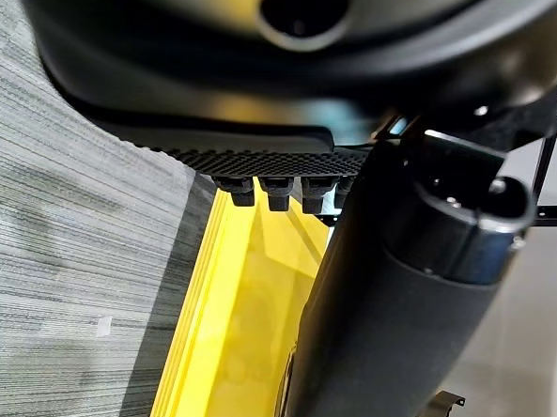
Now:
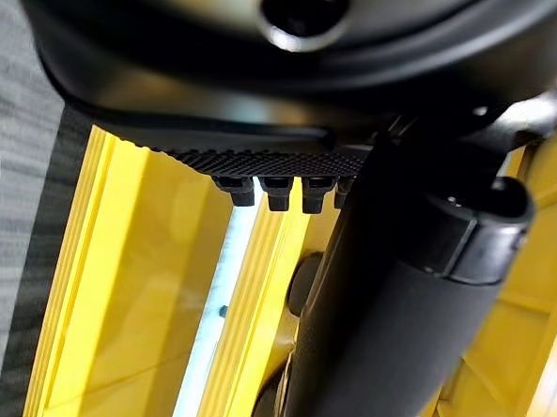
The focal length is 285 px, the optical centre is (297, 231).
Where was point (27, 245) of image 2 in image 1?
[122, 399]
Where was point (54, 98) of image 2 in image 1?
[159, 257]
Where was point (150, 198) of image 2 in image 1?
[235, 340]
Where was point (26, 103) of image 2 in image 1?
[138, 266]
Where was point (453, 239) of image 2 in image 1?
on the gripper
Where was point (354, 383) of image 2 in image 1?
on the gripper
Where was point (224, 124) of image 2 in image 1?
on the gripper
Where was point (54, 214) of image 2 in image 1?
[149, 363]
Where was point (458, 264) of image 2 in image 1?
on the gripper
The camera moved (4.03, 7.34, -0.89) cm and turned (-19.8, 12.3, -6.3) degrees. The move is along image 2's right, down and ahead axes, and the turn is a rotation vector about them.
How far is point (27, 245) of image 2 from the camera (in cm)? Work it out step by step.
In image 1: (122, 399)
Lens distortion: small
Corrected for the turn = (122, 399) rotated by (19.8, -12.3, 6.3) degrees = (41, 278)
Shift in y = 278 - 245 = 33 px
Pixels from centre = 278 - 231 = 47 px
Depth = (focal length × move down - pixels from centre × move ahead) / shift = (285 × 7.34 - 47 × (-0.89)) / 33 = (2091.9 - (-41.83)) / 33 = 2133.73 / 33 = 64.7 cm
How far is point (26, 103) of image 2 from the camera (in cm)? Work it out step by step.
In image 1: (138, 266)
Lens distortion: small
Corrected for the turn = (138, 266) rotated by (19.8, -12.3, 6.3) degrees = (40, 138)
Shift in y = 138 - 103 = 35 px
Pixels from centre = 138 - 231 = -93 px
Depth = (focal length × move down - pixels from centre × move ahead) / shift = (285 × 7.34 - (-93) × (-0.89)) / 35 = (2091.9 - 82.77) / 35 = 2009.13 / 35 = 57.4 cm
